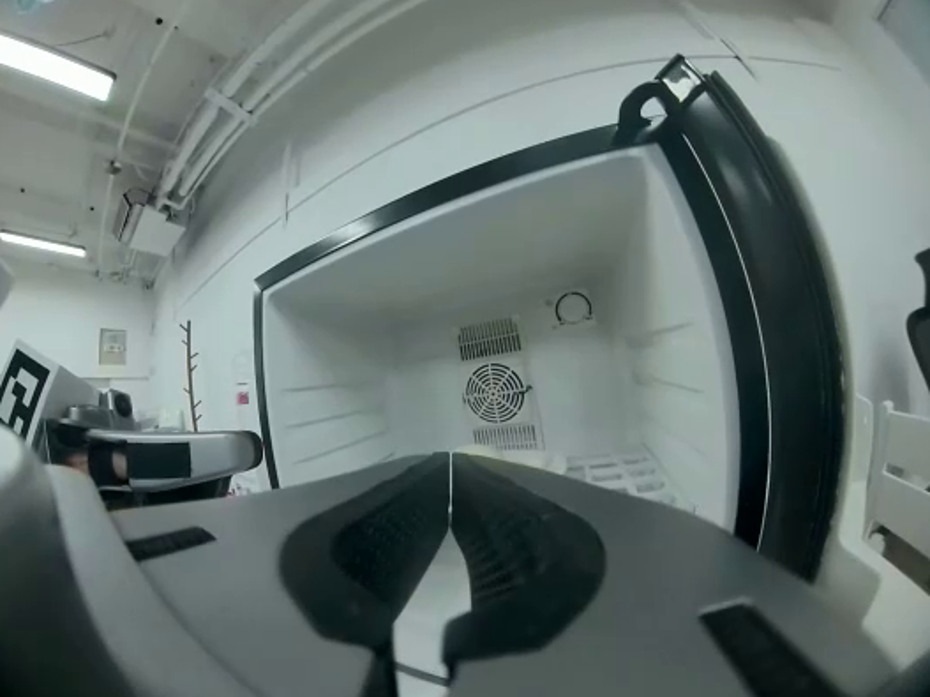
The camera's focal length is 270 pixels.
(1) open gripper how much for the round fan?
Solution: 0.078 metres.
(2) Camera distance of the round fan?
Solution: 0.344 metres.
